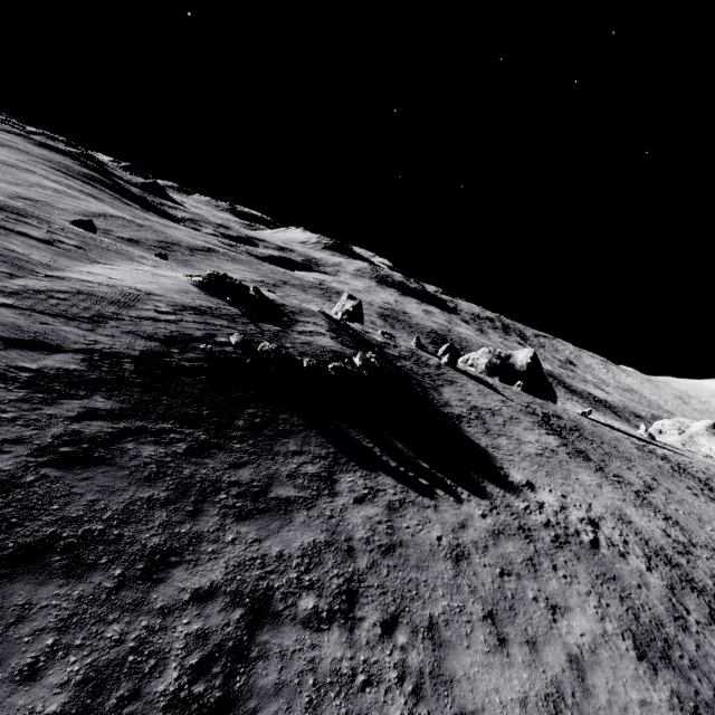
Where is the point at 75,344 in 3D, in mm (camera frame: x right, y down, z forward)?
(-9752, -444, 12359)

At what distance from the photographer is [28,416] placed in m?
8.60

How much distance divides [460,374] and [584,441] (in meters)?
12.3

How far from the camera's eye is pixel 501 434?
2466 centimetres

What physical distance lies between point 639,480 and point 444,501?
22923mm

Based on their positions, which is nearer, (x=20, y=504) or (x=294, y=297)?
(x=20, y=504)

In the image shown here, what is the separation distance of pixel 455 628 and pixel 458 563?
2378 mm

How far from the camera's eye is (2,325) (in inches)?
441

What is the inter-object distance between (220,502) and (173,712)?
4344 mm

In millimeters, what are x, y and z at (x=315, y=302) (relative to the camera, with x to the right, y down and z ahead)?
(-8496, -11215, 72500)

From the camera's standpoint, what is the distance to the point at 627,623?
1131 cm

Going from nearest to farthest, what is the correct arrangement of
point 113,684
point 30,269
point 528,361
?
point 113,684 → point 30,269 → point 528,361

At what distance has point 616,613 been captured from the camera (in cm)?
1157

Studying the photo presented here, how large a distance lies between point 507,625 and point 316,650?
5.57 m

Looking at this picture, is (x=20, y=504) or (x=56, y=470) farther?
(x=56, y=470)

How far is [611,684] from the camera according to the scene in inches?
352

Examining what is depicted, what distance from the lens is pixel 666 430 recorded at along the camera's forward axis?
70.1 m

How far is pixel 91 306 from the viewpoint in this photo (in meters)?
15.0

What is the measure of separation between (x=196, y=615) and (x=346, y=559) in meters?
3.92

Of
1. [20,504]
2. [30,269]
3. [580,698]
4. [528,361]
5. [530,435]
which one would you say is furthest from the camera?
[528,361]

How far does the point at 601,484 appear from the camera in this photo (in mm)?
23203

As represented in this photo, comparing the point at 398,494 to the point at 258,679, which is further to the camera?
the point at 398,494

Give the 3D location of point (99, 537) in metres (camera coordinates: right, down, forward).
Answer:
(-4.92, 3.45, 6.83)
